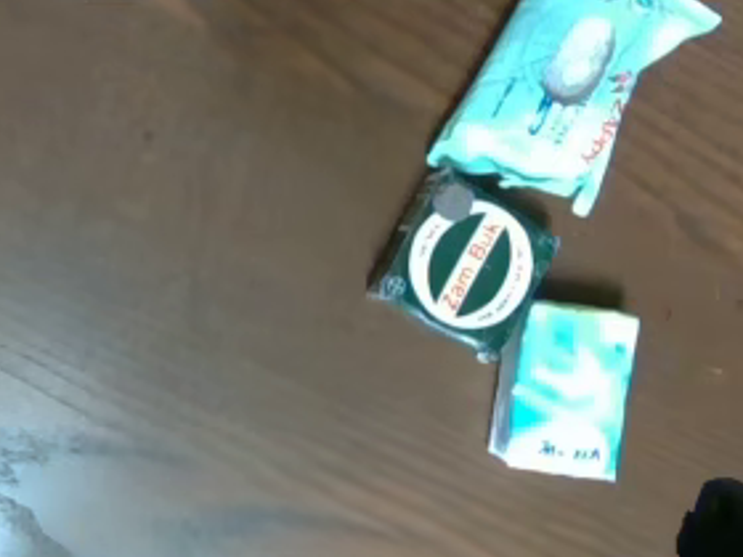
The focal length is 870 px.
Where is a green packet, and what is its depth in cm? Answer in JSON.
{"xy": [463, 263], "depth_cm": 37.7}
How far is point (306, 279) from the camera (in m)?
0.394
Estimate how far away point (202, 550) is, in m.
0.388
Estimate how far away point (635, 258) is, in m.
0.412
